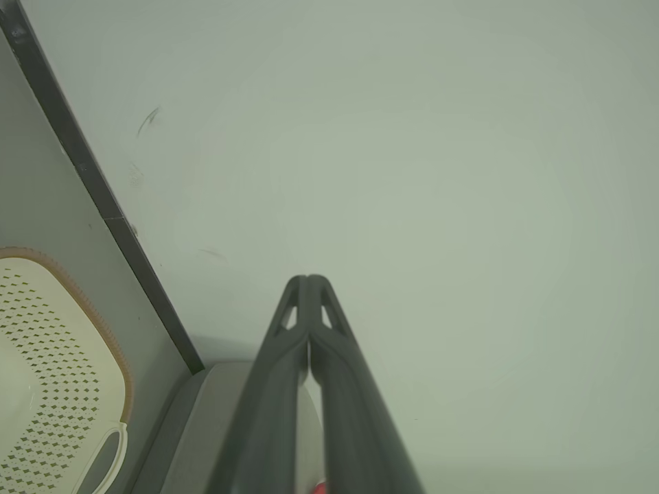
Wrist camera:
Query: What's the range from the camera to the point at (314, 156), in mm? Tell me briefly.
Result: The z-distance from the camera to the point at (314, 156) is 507 mm.
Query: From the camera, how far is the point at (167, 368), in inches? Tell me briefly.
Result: The distance from the camera to the point at (167, 368) is 29.7 in.
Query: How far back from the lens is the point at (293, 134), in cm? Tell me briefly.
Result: Relative to the camera, the point at (293, 134) sits at a depth of 49.0 cm.
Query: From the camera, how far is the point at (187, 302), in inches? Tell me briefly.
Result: The point at (187, 302) lies at roughly 28.4 in from the camera.
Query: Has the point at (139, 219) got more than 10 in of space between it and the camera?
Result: yes
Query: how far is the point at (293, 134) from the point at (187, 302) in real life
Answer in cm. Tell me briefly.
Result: Straight-line distance, the point at (187, 302) to the point at (293, 134): 44.9 cm.
